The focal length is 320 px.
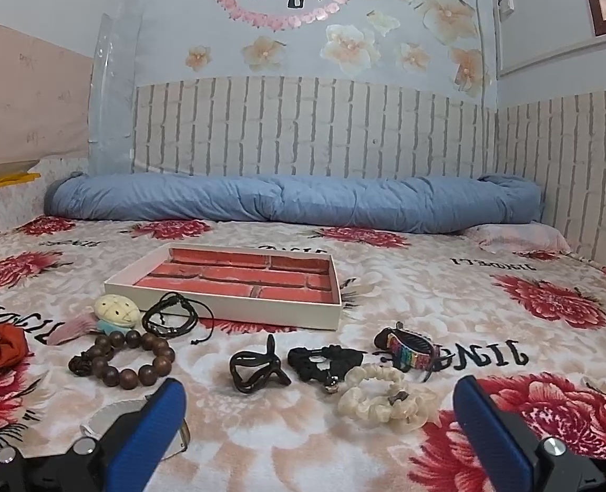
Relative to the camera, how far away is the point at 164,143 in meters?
1.432

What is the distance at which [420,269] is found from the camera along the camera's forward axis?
655 millimetres

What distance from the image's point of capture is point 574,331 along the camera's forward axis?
1.232 ft

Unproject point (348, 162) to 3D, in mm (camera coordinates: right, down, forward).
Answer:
(209, -392, 1467)

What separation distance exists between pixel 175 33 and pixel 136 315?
1570mm

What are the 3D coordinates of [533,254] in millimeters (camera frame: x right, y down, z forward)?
(766, 8, 886)

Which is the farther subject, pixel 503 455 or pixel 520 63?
pixel 520 63

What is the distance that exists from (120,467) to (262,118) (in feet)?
4.964

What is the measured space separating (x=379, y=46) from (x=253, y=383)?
62.48 inches

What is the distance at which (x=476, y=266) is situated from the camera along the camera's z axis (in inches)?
28.22

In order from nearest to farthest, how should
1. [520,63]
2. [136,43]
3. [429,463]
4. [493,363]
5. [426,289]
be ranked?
[429,463]
[493,363]
[426,289]
[520,63]
[136,43]

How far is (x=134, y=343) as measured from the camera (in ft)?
1.023

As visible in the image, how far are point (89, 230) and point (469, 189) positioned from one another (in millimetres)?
1337

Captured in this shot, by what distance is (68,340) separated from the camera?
30.3 cm

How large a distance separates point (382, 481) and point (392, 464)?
1.7 centimetres

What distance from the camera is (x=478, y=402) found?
0.270ft

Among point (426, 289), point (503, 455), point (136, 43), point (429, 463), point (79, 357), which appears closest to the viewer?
point (503, 455)

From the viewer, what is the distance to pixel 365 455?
186 mm

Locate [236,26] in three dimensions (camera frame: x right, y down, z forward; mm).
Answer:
(-331, -1087, 1300)

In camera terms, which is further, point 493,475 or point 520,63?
point 520,63

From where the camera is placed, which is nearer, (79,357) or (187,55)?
(79,357)

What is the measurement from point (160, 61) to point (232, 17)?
41.4cm

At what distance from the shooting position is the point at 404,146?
1.447m
